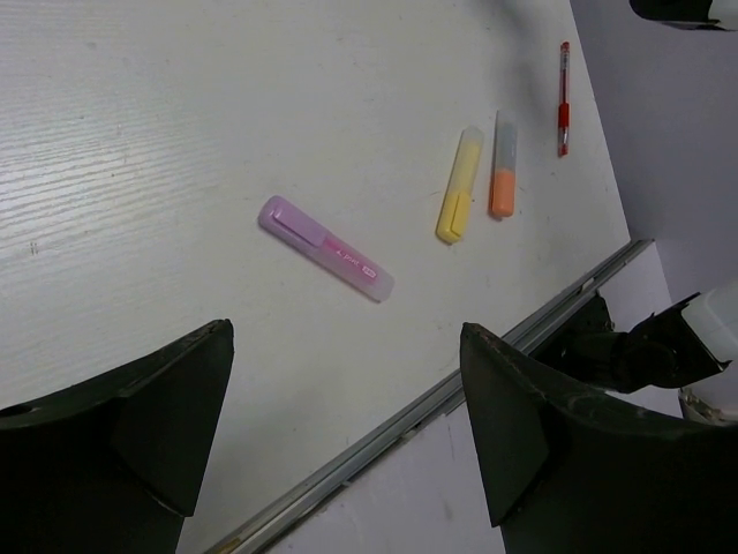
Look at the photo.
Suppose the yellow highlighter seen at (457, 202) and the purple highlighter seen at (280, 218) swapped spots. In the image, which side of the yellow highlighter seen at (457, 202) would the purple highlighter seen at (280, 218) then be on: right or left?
right
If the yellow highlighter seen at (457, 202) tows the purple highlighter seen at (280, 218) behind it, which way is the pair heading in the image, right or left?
right
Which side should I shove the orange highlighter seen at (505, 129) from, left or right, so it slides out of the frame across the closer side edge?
left
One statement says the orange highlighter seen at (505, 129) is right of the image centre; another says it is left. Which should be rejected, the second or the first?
the second
